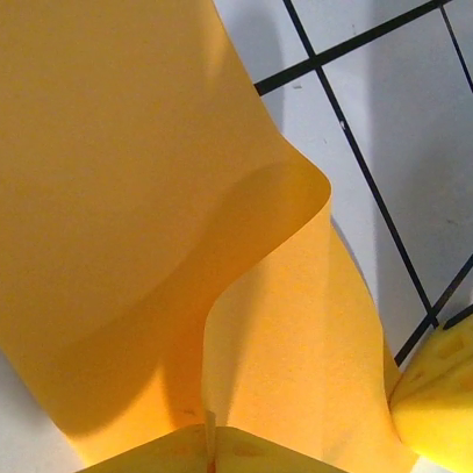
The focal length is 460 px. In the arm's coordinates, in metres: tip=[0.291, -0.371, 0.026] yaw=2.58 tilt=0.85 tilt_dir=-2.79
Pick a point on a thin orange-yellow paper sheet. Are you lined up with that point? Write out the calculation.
Thin orange-yellow paper sheet: pixel (85, 157)
Where the gripper would land, going straight down: (170, 438)
Offset right in the picture ≈ -0.024 m
Offset up in the picture ≈ 0.063 m
Picture right, in the arm's axes = (cos(yaw), sin(yaw)) = (cos(2.58), sin(2.58)) = (-0.846, 0.533)
Picture up, in the arm's axes = (-sin(yaw), cos(yaw)) = (-0.533, -0.846)
Move = offset right × picture right + offset up × picture up = -0.024 × (-0.846, 0.533) + 0.063 × (-0.533, -0.846) = (-0.013, -0.066) m
Goal = tip + move = (0.291, -0.371) + (-0.013, -0.066) = (0.278, -0.437) m
Length of the move = √((-0.013)² + (-0.066)²) = 0.067 m
Lined up (within 0.02 m)? 0.067 ≥ 0.02, so no
